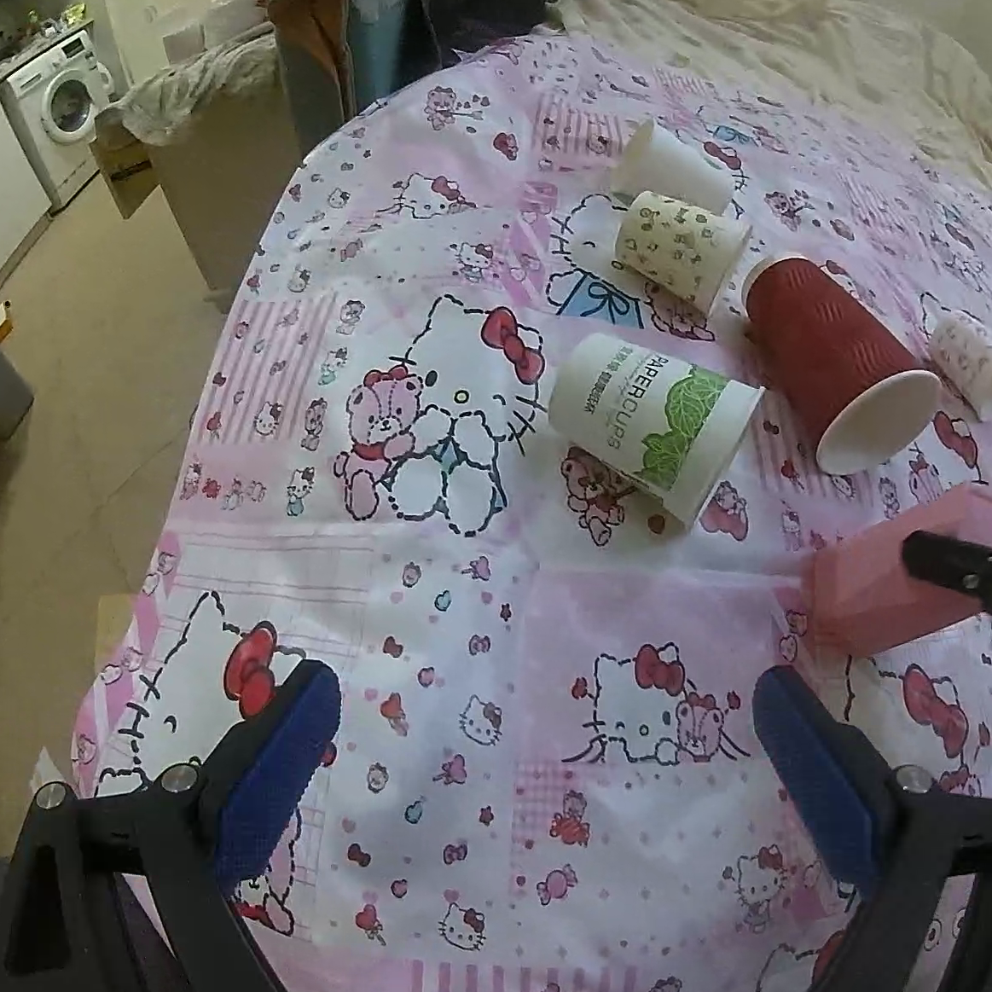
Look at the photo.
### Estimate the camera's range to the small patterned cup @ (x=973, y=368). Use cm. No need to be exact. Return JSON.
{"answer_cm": 28}

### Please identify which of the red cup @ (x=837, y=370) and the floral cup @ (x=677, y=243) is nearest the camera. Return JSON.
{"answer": "red cup"}

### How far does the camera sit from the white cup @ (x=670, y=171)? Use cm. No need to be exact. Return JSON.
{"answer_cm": 31}

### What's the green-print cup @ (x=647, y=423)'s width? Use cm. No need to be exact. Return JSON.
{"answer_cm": 6}

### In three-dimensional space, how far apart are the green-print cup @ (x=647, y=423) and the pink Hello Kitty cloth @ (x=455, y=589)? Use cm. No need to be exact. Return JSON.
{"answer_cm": 10}

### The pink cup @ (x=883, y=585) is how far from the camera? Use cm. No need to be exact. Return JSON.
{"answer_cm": 18}

